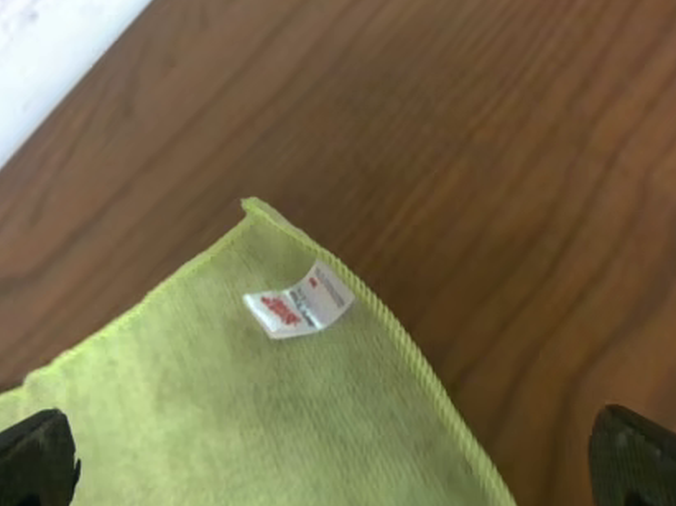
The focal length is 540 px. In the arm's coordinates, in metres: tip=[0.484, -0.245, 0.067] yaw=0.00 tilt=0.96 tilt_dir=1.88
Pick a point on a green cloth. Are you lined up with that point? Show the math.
Green cloth: at (268, 446)
Spot straight below the gripper: (424, 480)
Gap right in the image ≈ -0.052 m
Gap up in the image ≈ 0.012 m
Image right, in the arm's axes = (cos(yaw), sin(yaw)) = (cos(0.00), sin(0.00)) = (1.000, 0.000)
Image up, in the arm's axes = (-sin(yaw), cos(yaw)) = (0.000, 1.000)
Move = gap right × image right + gap up × image up = -0.052 × (1.000, 0.000) + 0.012 × (0.000, 1.000) = (-0.052, 0.012) m
New position = tip + move = (0.484, -0.245) + (-0.052, 0.012) = (0.432, -0.233) m
Length of the move = √((-0.052)² + 0.012²) = 0.053 m
Lined up (within 0.02 m)? 0.053 ≥ 0.02, so no
